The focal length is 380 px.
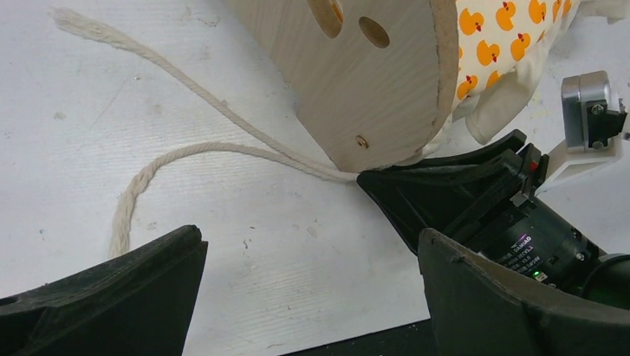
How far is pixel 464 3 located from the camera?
222 millimetres

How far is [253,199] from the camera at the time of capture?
34.9 centimetres

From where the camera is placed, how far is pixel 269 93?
35.9cm

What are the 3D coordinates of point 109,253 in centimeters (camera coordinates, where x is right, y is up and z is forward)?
(-17.7, -6.5, 32.2)

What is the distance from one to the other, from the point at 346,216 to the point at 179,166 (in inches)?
6.35

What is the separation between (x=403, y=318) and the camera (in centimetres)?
37.0

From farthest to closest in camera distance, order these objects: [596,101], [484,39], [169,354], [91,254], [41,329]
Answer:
[91,254] > [484,39] > [596,101] > [169,354] > [41,329]

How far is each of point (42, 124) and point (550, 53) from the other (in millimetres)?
520

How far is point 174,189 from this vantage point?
1.102 ft

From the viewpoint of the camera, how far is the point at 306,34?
0.228 metres

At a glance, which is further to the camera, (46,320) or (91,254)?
(91,254)

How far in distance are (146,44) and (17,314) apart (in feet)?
1.080

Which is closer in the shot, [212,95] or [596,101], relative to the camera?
[596,101]

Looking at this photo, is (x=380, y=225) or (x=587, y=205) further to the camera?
(x=587, y=205)

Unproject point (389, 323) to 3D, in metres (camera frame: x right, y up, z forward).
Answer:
(0.075, -0.145, 0.367)

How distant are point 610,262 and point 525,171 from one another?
0.070 meters

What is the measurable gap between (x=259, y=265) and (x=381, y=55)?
0.765 ft

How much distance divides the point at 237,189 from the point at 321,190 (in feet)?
0.260

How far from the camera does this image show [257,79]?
35.8cm

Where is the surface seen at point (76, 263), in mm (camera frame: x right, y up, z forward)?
(-202, -73, 316)

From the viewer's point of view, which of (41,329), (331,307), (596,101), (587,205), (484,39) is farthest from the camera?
(587,205)

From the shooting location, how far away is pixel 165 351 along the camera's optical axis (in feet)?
0.367

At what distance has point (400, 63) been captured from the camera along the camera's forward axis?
17.0 cm
